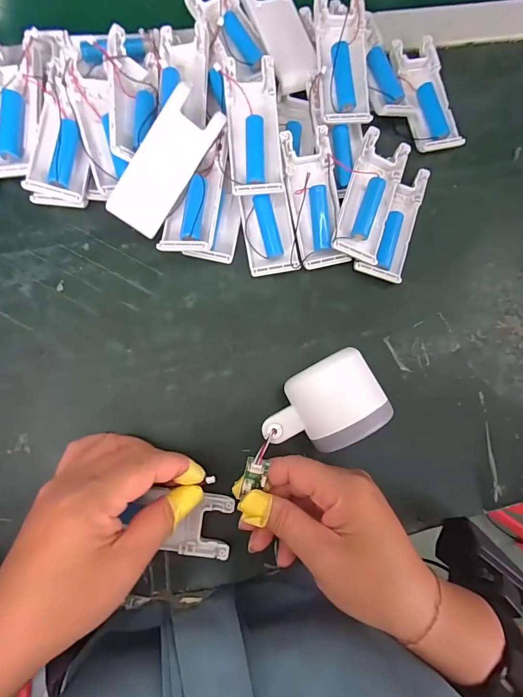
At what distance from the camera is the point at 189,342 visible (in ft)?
0.95

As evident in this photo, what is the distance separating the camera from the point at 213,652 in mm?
232

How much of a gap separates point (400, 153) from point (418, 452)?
24.3 cm

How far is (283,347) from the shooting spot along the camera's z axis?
0.969 ft

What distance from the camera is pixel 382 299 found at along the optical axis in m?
0.31

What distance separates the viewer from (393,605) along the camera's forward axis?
0.666 ft

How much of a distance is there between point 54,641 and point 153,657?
0.258 feet

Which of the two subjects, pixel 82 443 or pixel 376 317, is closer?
pixel 82 443

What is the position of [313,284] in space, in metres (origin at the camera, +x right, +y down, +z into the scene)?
(0.042, -0.052, 0.303)

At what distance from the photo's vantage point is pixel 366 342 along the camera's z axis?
0.993 feet

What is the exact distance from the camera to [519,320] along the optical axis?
31.6 centimetres

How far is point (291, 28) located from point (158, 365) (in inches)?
12.04

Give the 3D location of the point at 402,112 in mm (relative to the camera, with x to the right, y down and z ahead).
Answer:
(120, -201, 318)

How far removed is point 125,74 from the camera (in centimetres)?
28.4

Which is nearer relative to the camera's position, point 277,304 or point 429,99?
point 277,304

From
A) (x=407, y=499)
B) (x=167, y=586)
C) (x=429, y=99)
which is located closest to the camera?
(x=167, y=586)

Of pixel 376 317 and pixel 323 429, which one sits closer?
pixel 323 429

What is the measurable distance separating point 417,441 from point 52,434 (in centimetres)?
27.3

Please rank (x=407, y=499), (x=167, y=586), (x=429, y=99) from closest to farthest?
(x=167, y=586), (x=407, y=499), (x=429, y=99)

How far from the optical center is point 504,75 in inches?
13.90

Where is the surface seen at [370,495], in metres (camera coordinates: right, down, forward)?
(0.065, 0.087, 0.223)

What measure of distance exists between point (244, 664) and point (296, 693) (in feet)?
0.11

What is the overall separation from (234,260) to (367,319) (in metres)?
0.12
